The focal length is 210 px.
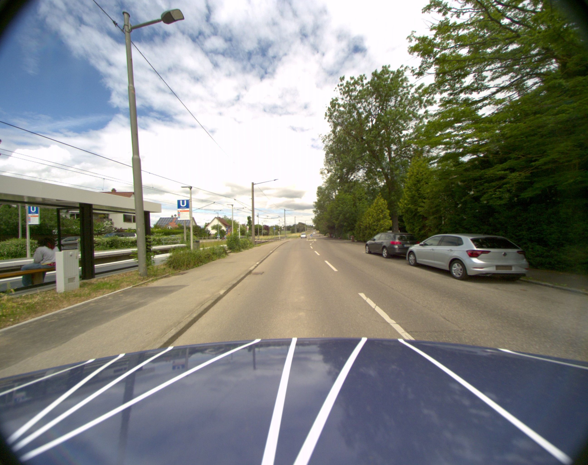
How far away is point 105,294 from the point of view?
572cm

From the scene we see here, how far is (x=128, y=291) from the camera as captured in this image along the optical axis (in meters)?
6.13

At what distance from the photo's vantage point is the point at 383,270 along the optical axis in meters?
8.41

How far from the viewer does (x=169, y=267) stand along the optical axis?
892cm

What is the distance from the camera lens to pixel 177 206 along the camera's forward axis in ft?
39.8

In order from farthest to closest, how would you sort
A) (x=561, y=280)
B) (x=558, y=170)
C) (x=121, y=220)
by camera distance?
(x=121, y=220) > (x=558, y=170) > (x=561, y=280)

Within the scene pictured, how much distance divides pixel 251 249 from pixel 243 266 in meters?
11.4

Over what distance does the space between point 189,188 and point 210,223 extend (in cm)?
7088

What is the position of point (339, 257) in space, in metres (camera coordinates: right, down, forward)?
(2.83, 1.43, 13.04)

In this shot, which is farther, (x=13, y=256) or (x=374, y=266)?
(x=13, y=256)

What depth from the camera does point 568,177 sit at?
6314mm

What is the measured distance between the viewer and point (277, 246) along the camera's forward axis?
76.5ft

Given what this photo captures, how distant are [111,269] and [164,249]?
47.2 ft

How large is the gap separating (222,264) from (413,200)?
46.5ft

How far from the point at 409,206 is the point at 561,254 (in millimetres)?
8818

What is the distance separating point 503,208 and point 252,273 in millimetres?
11057

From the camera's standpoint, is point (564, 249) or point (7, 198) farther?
point (564, 249)

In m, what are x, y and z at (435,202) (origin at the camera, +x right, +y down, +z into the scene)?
(8.65, -1.97, 12.74)

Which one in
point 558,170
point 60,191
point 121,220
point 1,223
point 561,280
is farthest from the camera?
point 121,220

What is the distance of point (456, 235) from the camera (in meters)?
11.0

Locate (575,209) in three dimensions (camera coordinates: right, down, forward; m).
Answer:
(9.47, -0.85, 6.98)

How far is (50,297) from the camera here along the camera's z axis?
5236mm

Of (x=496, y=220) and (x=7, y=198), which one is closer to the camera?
(x=7, y=198)
